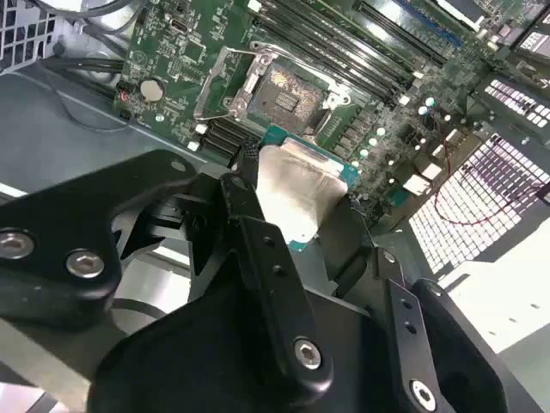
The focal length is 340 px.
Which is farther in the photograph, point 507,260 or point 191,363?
point 507,260

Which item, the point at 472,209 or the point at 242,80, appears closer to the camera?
the point at 472,209

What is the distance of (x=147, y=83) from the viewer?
0.304 metres

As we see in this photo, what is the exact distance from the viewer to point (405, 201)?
1.184 feet

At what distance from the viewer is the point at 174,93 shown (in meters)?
0.315

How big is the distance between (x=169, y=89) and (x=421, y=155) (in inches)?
9.87

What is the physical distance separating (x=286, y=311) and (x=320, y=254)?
0.896ft

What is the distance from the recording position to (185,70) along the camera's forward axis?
0.994 ft

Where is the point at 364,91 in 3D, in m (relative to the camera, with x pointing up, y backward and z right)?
(0.103, -0.309, 0.083)

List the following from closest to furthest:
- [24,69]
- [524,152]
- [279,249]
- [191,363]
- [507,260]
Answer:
[191,363], [279,249], [507,260], [524,152], [24,69]

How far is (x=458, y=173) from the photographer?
0.310m

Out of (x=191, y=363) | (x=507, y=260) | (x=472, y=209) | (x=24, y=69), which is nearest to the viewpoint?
(x=191, y=363)

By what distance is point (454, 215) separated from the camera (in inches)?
11.56

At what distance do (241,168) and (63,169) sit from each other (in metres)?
0.180

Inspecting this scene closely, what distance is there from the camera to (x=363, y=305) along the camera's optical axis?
3.95 inches

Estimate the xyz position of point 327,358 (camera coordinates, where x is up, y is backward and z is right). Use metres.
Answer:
(-0.028, -0.063, 0.010)

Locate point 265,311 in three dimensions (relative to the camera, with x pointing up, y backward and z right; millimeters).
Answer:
(-21, -67, -2)

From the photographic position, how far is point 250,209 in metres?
0.100

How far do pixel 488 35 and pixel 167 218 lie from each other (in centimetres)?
29.4

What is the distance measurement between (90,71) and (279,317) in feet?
1.122

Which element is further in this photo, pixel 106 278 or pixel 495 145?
pixel 495 145

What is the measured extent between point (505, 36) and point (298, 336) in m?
0.313

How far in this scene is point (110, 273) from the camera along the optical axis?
6.2cm
